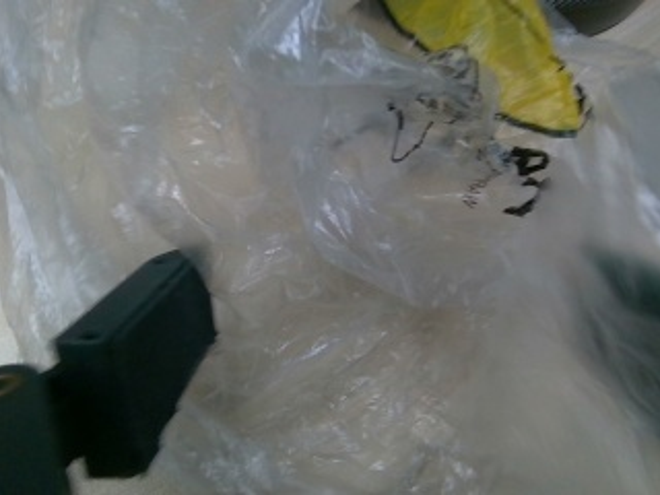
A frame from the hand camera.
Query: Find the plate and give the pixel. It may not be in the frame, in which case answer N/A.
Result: N/A
Query: Find the bag. Give the pixel, then the depth in millimeters. It may not be in the frame, in which case answer N/A.
Result: [361, 269], 93 mm
